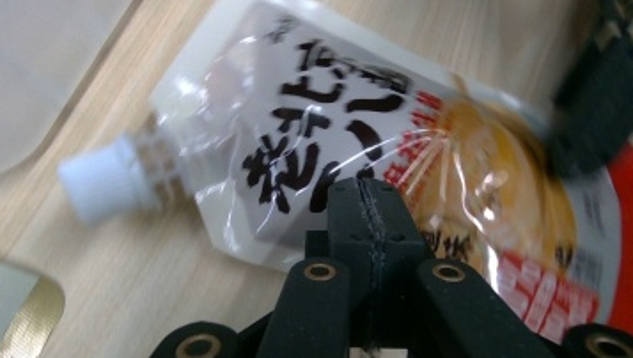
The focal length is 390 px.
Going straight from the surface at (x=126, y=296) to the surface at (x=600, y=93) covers six inches.
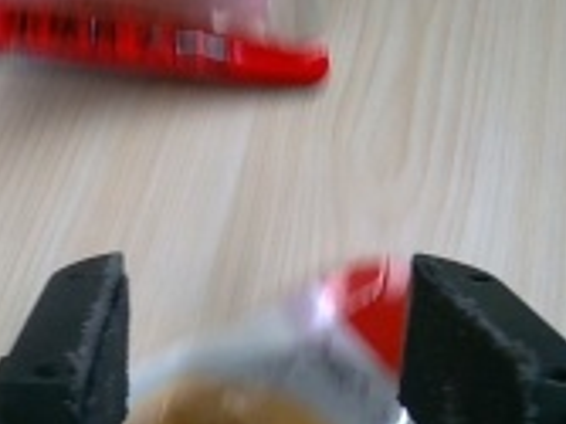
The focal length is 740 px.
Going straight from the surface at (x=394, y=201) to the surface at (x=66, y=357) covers five inches.
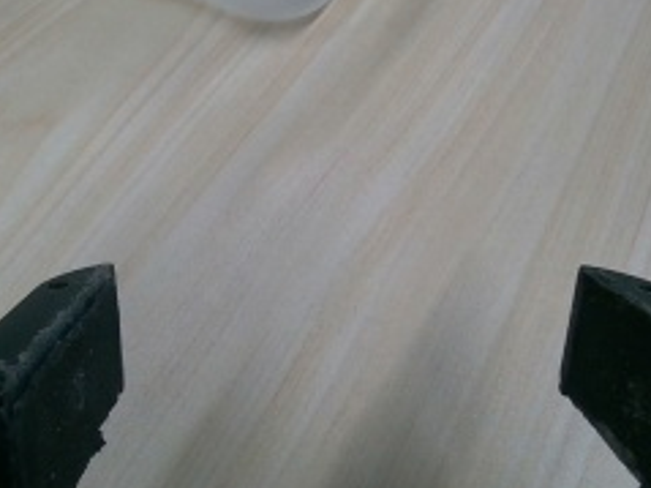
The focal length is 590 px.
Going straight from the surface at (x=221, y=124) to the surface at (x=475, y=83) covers three inches.
